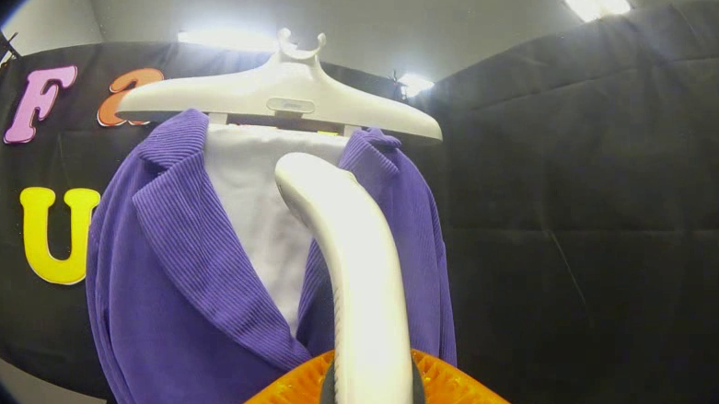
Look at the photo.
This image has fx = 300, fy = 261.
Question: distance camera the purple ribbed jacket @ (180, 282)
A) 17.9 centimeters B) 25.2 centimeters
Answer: A)

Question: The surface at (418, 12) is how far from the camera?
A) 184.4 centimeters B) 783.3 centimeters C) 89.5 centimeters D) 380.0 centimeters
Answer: A)

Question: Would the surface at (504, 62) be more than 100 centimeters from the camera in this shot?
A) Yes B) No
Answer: B)

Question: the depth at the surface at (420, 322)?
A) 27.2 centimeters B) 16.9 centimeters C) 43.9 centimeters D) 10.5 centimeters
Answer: A)

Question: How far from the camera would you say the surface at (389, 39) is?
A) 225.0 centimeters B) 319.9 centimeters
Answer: A)

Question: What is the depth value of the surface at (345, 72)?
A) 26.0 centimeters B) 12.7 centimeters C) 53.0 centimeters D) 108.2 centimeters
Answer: D)

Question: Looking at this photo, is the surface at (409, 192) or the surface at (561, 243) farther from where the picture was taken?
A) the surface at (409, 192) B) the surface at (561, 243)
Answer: B)

